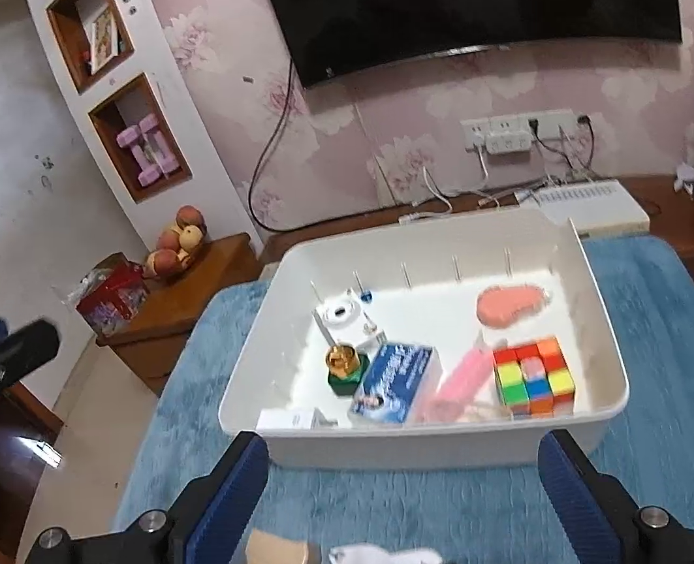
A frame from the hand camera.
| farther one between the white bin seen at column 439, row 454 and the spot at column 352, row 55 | the spot at column 352, row 55 |
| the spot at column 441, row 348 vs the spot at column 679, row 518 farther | the spot at column 441, row 348 |
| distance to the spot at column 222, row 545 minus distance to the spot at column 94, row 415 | -153.8 cm |
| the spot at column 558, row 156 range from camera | 103.0 cm |
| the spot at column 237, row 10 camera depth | 91.3 cm |
